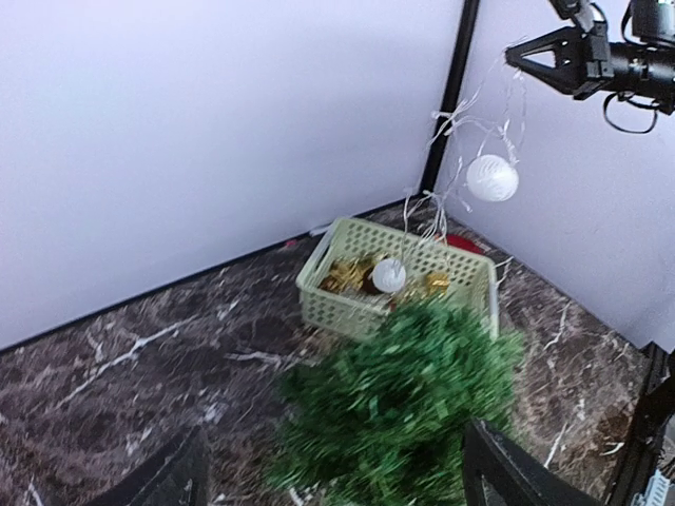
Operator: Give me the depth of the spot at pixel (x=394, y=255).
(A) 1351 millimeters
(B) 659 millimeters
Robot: (B) 659 millimeters
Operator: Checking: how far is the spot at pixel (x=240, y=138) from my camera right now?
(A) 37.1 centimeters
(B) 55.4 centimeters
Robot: (B) 55.4 centimeters
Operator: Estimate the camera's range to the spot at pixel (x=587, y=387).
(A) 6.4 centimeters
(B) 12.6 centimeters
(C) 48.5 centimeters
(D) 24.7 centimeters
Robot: (C) 48.5 centimeters
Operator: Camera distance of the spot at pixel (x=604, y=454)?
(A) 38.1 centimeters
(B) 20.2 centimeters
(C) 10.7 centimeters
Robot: (A) 38.1 centimeters
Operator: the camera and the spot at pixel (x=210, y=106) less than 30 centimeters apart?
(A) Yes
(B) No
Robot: (B) No
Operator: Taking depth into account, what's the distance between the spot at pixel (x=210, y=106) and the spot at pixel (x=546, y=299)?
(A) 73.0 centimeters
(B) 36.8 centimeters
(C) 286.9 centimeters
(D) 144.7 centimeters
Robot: (A) 73.0 centimeters
